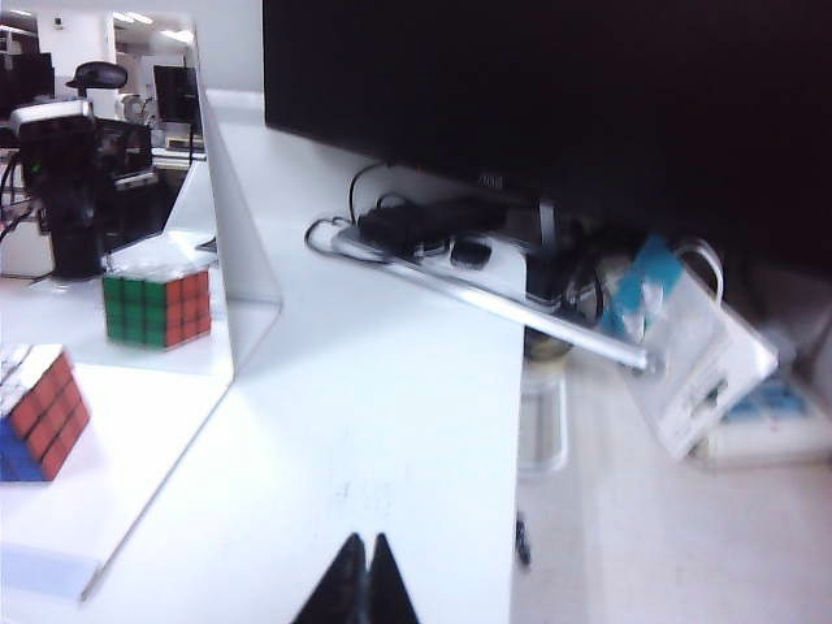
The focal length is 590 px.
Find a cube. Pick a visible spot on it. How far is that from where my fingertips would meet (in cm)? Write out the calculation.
Where the fingertips would meet: pixel (368, 540), depth: about 9.6 cm
Cube: pixel (44, 416), depth: about 33.4 cm
Forward = object depth - fingertip depth = 33.4 - 9.6 = 23.8 cm
Right of the fingertips: about -20.4 cm
Down from the fingertips: about 2.3 cm
Total distance = sqrt(forward^2 + right^2 + down^2) = sqrt(23.8^2 + (-20.4)^2 + 2.3^2) = 31.4 cm
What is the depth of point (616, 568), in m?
0.360
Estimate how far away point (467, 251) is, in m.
0.568
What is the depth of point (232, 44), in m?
0.656
